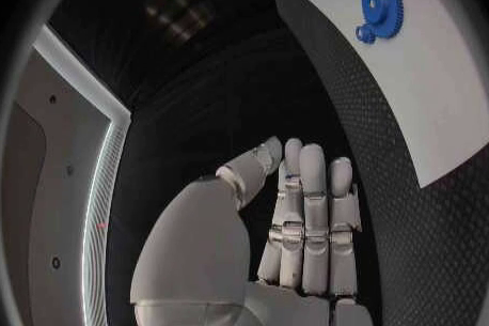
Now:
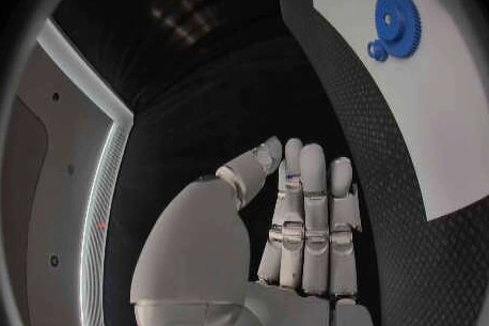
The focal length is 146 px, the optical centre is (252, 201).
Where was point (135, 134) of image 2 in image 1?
[132, 132]
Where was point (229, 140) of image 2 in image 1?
[226, 133]
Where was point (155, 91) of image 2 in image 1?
[151, 89]
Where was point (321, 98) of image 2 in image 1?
[318, 88]
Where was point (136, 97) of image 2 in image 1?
[133, 95]
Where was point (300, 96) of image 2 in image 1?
[296, 87]
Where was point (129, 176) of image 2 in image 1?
[128, 175]
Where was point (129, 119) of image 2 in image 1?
[127, 117]
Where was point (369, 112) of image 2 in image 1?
[362, 94]
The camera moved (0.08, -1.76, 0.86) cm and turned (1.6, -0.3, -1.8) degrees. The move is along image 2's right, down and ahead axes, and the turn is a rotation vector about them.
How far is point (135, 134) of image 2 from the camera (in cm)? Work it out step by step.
Match in image 1: (132, 132)
Lens distortion: too large to triangulate
Estimated depth ≈ 116.9 cm
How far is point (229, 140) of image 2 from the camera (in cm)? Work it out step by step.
Match in image 1: (226, 133)
Lens distortion: too large to triangulate
Estimated depth ≈ 77.5 cm
